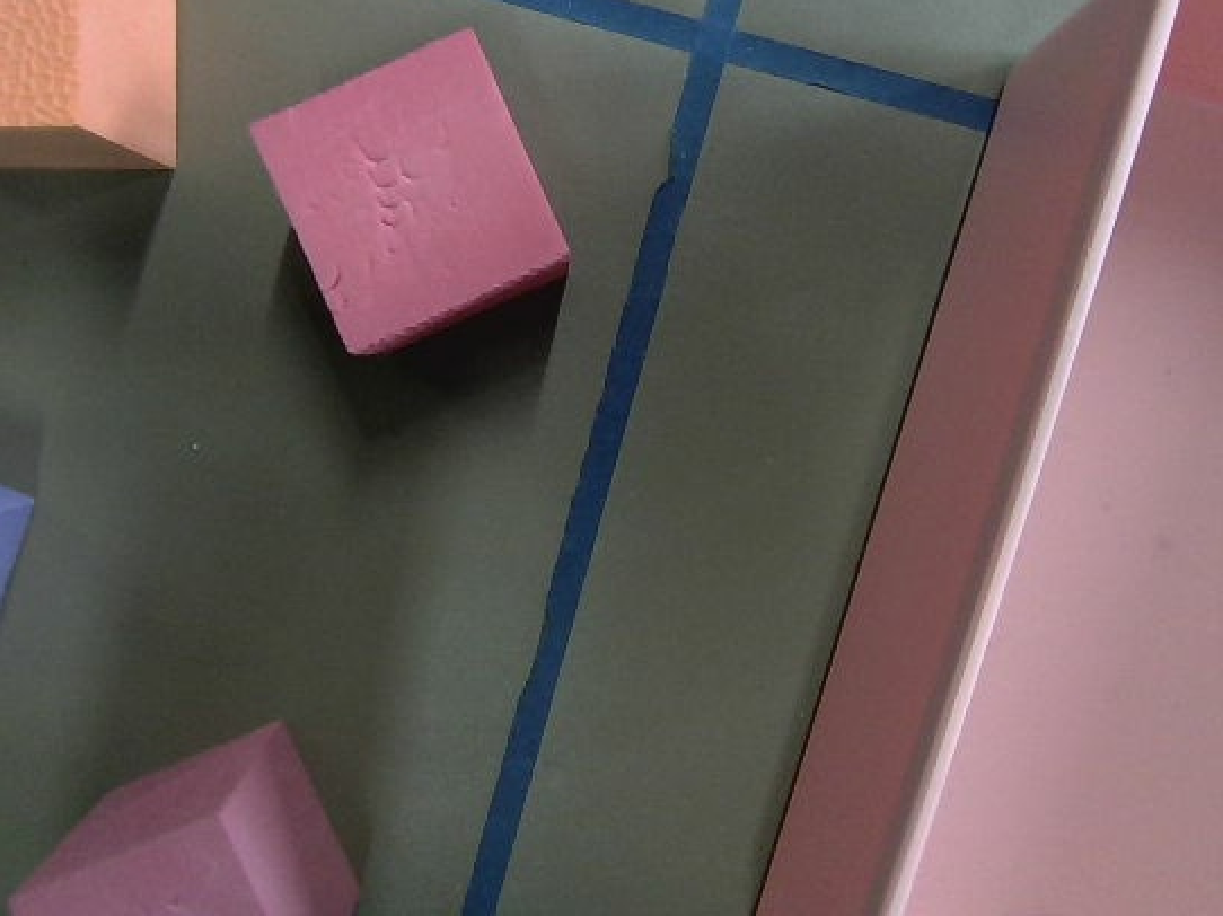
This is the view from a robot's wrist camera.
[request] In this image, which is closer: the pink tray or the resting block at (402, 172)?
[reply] the resting block
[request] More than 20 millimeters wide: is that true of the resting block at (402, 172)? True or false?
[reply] true
